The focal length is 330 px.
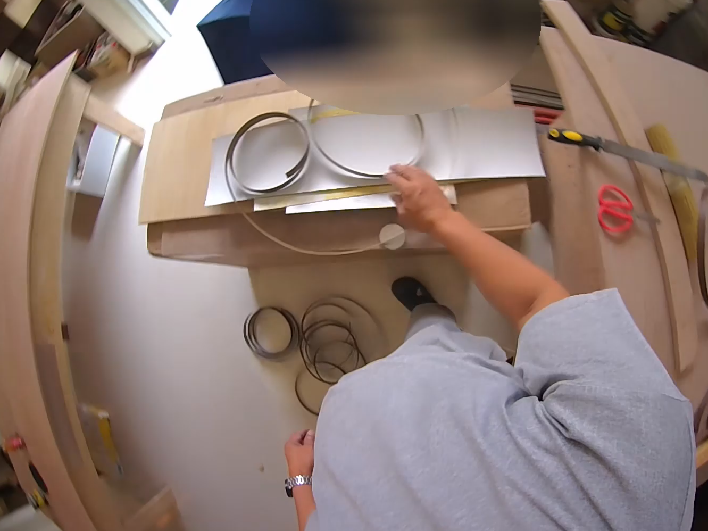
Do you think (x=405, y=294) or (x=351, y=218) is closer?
(x=351, y=218)

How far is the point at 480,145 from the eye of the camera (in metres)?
0.652

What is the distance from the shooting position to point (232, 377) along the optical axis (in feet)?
4.776

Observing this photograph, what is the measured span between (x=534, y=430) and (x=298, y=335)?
49.04 inches

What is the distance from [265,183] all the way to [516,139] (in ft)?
1.889

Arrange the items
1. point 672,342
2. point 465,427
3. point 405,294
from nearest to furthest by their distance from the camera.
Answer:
point 465,427
point 672,342
point 405,294

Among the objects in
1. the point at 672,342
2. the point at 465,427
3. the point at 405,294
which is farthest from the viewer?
the point at 405,294

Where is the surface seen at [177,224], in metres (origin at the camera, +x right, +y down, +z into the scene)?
(-0.451, -0.096, 0.741)

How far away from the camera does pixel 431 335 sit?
1.823ft

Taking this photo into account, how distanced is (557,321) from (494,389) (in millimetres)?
93

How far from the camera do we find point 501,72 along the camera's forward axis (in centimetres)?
68.4

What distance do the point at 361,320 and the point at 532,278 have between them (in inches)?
39.88

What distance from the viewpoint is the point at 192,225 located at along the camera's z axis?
2.402 ft

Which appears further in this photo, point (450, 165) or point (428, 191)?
point (450, 165)

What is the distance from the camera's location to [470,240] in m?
0.445

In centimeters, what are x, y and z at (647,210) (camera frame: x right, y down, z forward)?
(58.4, -10.5, 45.4)

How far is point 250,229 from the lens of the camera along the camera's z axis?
30.02 inches

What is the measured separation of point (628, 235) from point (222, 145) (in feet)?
2.864

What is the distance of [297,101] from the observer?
704 millimetres

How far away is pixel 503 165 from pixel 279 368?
1.202 m

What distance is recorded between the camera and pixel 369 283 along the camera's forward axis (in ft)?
4.357

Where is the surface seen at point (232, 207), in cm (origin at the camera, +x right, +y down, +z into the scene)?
(-27.4, -12.5, 69.2)
